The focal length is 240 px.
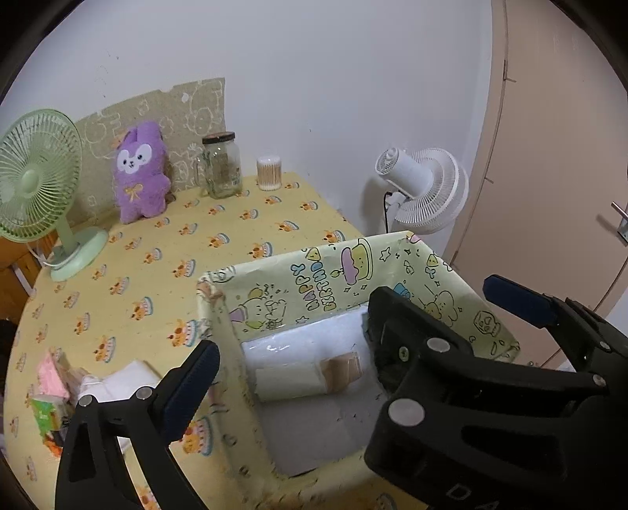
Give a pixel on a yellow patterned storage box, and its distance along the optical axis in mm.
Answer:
(330, 271), 202 mm

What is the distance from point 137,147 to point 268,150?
33.5cm

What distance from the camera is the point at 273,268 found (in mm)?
176

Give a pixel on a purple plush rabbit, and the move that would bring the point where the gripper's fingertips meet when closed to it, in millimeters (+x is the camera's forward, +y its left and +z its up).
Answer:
[139, 173], offset (234, 362, 242)

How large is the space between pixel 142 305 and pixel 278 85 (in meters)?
0.561

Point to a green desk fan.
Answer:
(35, 177)

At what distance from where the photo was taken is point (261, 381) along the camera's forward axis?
18.1 cm

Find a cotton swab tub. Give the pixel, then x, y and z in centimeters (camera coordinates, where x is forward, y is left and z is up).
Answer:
(269, 173), at (49.4, 10.5, 22.3)

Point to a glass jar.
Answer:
[222,165]

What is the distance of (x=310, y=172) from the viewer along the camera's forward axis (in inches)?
25.97

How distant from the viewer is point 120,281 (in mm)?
281

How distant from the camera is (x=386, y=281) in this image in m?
0.239

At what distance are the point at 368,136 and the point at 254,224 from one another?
50.3 cm

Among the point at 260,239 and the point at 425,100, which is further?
the point at 425,100

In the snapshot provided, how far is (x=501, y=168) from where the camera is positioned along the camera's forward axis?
29.31 inches

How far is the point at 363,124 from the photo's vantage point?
0.619m

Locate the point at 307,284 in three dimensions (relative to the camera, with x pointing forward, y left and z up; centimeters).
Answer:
(19.8, 0.8, -0.9)

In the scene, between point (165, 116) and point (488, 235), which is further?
point (488, 235)

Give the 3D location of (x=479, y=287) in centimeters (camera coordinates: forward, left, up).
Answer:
(103.4, -83.2, -6.9)

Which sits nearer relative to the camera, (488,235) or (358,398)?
(358,398)

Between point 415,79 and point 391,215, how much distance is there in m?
0.497

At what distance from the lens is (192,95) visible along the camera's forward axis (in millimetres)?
386
